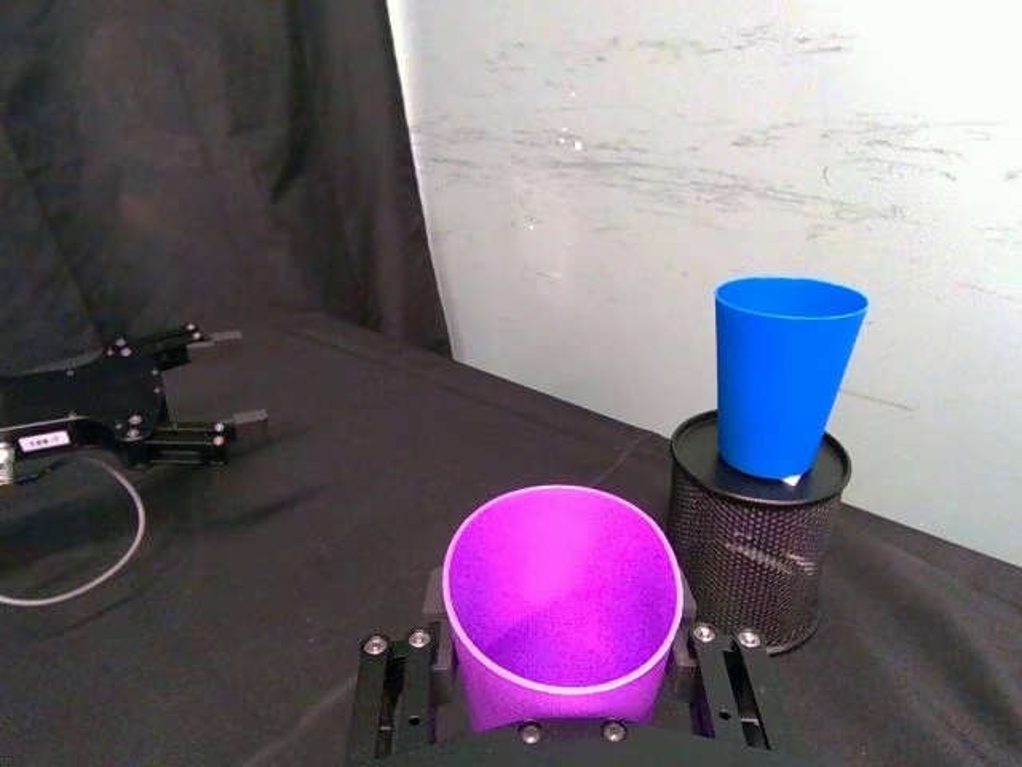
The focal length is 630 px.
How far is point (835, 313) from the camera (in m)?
0.284
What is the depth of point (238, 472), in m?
0.491
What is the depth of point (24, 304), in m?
0.699
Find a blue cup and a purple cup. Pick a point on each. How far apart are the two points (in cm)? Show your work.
Blue cup: at (786, 328), depth ≈ 25.3 cm
Purple cup: at (562, 579), depth ≈ 16.6 cm
Difference in the image plane ≈ 12.3 cm
Depth difference = 25.3 - 16.6 = 8.7 cm
Distance = √(difference in the image plane² + depth difference²) = √(12.3² + 8.7²) = 15.1 cm
